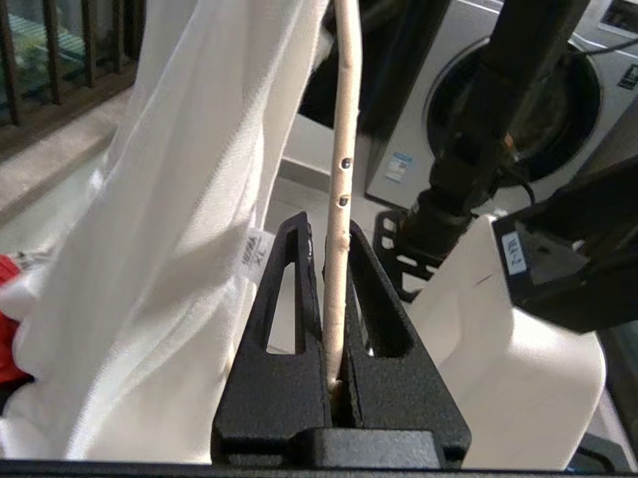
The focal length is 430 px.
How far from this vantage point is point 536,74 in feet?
1.497

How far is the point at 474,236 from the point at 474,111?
9.08 inches

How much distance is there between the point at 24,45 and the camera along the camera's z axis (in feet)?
2.675

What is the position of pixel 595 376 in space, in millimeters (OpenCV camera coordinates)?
(156, 78, 256)

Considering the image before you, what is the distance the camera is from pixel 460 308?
0.326 metres

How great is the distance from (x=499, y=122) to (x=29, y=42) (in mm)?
897

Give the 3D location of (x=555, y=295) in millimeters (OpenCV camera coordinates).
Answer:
(133, 32, 253)

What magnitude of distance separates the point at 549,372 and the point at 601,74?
1315 millimetres

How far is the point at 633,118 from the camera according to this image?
1.351 metres

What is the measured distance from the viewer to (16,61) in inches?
31.40

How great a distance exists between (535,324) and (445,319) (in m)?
0.089

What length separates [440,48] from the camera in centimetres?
126.0

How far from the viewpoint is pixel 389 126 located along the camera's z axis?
1487mm

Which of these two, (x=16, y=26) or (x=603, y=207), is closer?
(x=603, y=207)

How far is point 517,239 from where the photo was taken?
0.970 ft

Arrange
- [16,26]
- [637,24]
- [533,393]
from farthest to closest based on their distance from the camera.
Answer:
1. [637,24]
2. [16,26]
3. [533,393]

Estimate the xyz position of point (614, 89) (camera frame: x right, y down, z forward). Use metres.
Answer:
(0.828, -0.420, 1.288)

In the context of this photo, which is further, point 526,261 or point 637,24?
point 637,24

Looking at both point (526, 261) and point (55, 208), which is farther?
point (55, 208)

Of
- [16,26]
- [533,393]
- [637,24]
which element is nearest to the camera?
[533,393]

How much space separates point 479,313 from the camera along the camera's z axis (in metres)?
0.296

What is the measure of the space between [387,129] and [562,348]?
1.322 m

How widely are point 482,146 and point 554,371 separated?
334 millimetres
